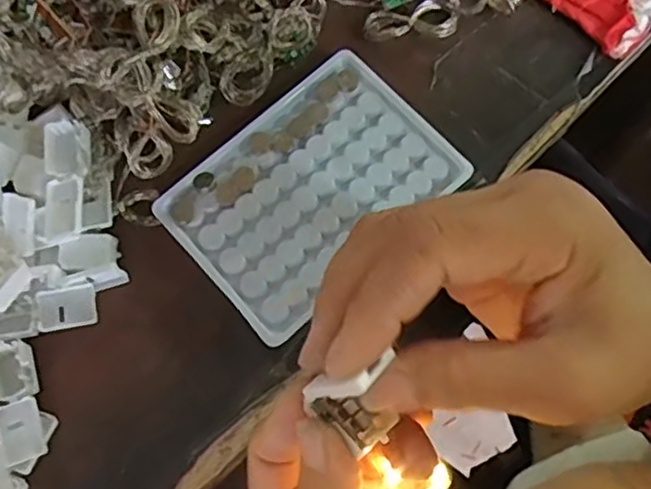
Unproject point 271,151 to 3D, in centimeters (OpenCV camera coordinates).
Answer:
(-2.7, -4.6, 33.5)

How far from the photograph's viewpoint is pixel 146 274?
33.2 centimetres

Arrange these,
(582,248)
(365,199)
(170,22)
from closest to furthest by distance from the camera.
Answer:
1. (582,248)
2. (170,22)
3. (365,199)

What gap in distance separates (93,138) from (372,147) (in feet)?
0.449

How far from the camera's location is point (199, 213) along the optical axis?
1.076ft

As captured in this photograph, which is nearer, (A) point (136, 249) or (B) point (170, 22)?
(B) point (170, 22)

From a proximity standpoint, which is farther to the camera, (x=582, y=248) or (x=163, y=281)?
(x=163, y=281)

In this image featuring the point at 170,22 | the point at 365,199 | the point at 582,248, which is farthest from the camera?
the point at 365,199

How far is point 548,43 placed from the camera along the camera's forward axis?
35.2 centimetres

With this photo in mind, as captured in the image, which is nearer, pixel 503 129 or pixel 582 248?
pixel 582 248

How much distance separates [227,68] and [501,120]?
14.1 centimetres

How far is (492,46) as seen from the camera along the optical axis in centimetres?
35.5

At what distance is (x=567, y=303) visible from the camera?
189mm

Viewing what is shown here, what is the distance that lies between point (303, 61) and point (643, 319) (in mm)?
224

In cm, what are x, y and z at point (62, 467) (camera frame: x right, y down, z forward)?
(-12.1, 10.2, 30.6)

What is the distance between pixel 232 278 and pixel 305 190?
0.183 feet

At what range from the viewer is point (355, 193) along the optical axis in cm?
32.7

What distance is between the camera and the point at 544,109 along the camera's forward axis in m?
0.342

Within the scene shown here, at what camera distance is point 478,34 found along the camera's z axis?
35.8cm

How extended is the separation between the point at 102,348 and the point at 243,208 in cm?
9.5

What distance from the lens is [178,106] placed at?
1.008 feet

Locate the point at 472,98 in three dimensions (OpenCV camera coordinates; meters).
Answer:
(0.076, -0.076, 0.346)

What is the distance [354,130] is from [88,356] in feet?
0.558
